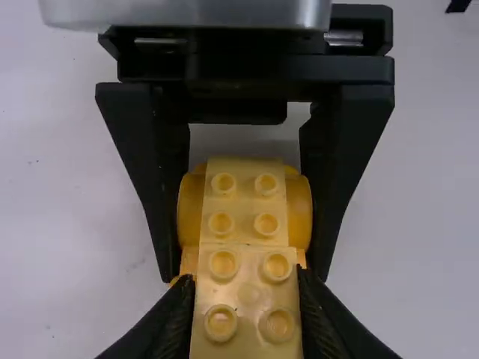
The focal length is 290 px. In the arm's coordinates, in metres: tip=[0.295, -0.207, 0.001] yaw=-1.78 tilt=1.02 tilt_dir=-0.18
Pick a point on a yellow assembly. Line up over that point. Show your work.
Yellow assembly: at (247, 247)
Going straight down, the gripper lands at: (247, 288)
Error right in the image ≈ 0.000 m
Error up in the image ≈ 0.011 m
Image right, in the arm's axes = (cos(yaw), sin(yaw)) = (cos(-1.78), sin(-1.78)) = (-0.208, -0.978)
Image up, in the arm's axes = (-sin(yaw), cos(yaw)) = (0.978, -0.208)
Move = error right · image right + error up · image up = 0.000 · (-0.208, -0.978) + 0.011 · (0.978, -0.208) = (0.011, -0.002) m
New position = tip + move = (0.295, -0.207) + (0.011, -0.002) = (0.306, -0.209) m
Length of the move = √(0.011² + (-0.002)²) = 0.011 m
Lined up before the move (within 0.02 m)? 0.011 < 0.02, so yes
